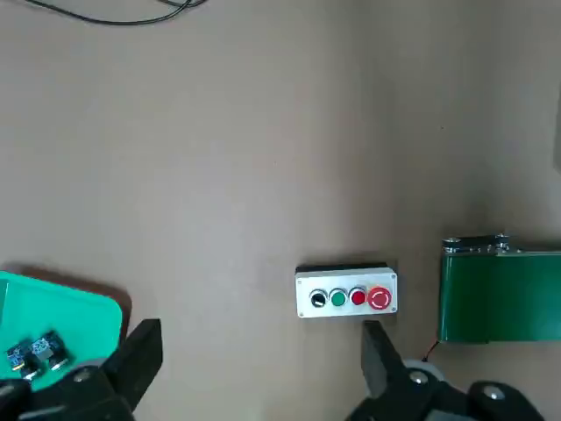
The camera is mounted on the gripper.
### How far is the spot at pixel <315, 393> from where the picture was taken? Report lengths in millimetres. Digits only.
673

### Using depth, how far is the spot at pixel <151, 38> from the spot at pixel <353, 129>? Report lengths in millimetres. Digits only.
389

### What's the z-distance of the spot at pixel <252, 130> from the camera? Report lengths in millimetres. Digits only.
606

### How far off is the spot at pixel <295, 403> from whoever took this picture? Report lengths in millimetres. Digits only.
677

### How far does the spot at pixel <159, 399> lie from the point of view of this shot? Report lengths in millimetres. Digits only.
685

### How far does the spot at pixel <151, 38> lie from the point of view of this shot? Report lengths in millimetres. Digits only.
590

